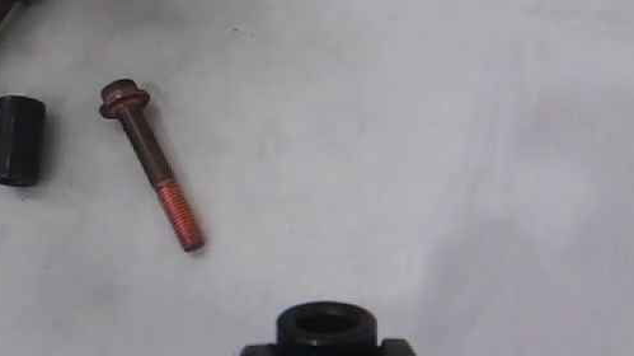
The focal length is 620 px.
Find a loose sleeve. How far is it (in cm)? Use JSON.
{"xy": [18, 139], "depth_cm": 24.4}
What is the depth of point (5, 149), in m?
0.242
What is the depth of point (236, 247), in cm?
24.9
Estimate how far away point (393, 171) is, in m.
0.253
